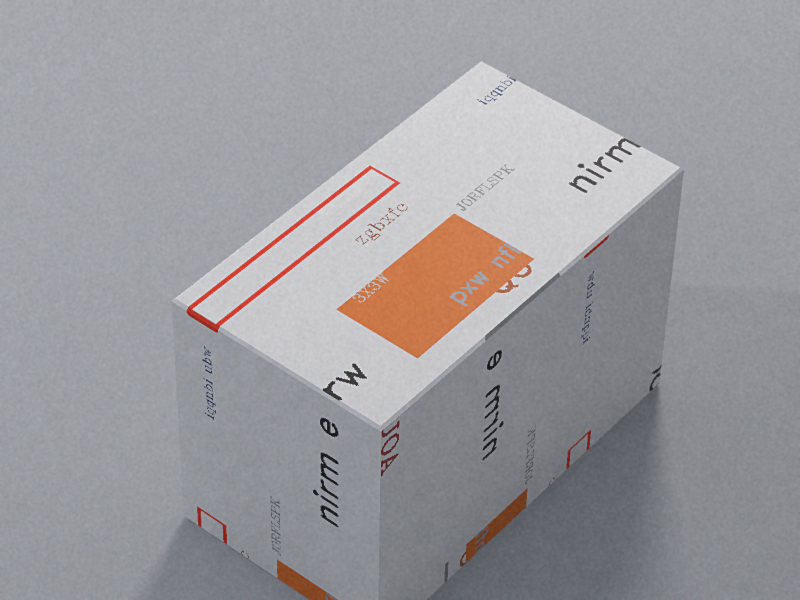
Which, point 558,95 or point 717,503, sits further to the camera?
point 558,95

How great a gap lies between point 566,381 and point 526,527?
43 millimetres

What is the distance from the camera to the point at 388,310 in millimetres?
688

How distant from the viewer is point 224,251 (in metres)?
0.82

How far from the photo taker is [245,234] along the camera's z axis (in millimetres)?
827

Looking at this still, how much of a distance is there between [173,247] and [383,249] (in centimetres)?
13.4

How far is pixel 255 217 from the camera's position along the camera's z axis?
83.3 cm

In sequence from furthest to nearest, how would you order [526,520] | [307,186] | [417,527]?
[307,186]
[526,520]
[417,527]

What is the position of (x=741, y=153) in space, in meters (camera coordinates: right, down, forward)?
(0.105, -0.045, 0.857)

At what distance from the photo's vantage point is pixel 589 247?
2.316 ft

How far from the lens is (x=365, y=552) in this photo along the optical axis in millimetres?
695

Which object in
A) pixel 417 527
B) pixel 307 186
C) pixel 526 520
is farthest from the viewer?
pixel 307 186

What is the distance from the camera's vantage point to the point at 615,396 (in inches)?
30.07

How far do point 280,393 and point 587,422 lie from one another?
0.365 feet

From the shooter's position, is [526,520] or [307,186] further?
[307,186]

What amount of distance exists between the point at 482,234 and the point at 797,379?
12.7 centimetres

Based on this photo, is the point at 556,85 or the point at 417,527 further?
the point at 556,85

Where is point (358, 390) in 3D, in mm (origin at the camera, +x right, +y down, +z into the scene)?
(-10, 22, 669)

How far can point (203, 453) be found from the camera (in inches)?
28.40

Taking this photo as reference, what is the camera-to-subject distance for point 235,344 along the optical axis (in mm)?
682

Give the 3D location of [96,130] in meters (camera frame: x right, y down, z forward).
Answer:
(-0.094, -0.052, 0.860)

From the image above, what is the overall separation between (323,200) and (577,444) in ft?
0.34

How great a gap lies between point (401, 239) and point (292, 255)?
0.092 ft
